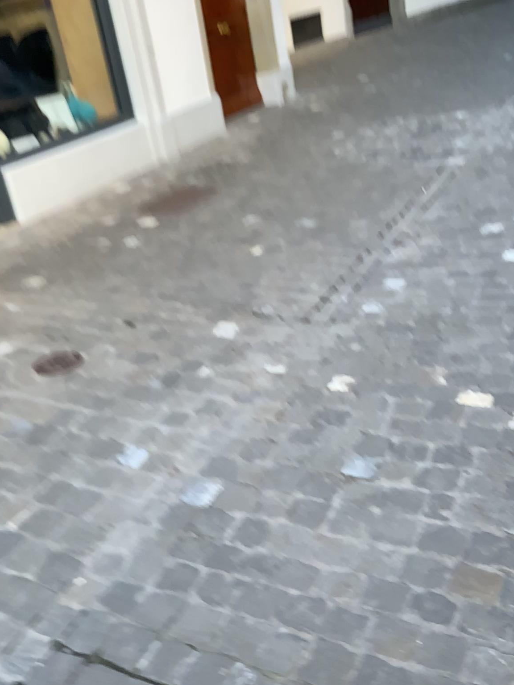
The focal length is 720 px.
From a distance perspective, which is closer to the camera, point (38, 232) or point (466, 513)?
point (466, 513)

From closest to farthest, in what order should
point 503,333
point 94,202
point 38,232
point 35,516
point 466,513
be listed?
1. point 466,513
2. point 35,516
3. point 503,333
4. point 38,232
5. point 94,202

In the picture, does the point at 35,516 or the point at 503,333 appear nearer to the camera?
the point at 35,516

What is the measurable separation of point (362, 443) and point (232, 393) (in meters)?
0.54

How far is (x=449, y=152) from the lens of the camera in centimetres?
450

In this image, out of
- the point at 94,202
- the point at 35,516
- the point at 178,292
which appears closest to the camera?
the point at 35,516

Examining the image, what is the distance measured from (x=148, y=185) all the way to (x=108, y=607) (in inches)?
140

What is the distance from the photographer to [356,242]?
11.3 feet

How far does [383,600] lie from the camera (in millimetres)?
1549

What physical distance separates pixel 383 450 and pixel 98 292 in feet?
5.89

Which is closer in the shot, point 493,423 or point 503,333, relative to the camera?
point 493,423

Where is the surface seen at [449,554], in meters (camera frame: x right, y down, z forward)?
(0.43, 0.47, 1.63)

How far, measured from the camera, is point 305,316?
2.83 metres

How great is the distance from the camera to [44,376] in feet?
8.76

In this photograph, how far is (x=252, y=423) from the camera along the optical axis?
224 centimetres

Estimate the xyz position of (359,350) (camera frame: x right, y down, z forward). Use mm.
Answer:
(359, 25, 2531)

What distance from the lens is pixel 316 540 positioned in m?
1.74

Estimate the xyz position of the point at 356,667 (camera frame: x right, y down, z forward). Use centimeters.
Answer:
(19, 63, 142)

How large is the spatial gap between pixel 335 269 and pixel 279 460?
1349mm

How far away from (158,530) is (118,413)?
61 cm

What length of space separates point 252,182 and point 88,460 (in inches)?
109

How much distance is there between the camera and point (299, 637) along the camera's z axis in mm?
1507

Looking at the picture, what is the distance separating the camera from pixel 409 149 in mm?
4716
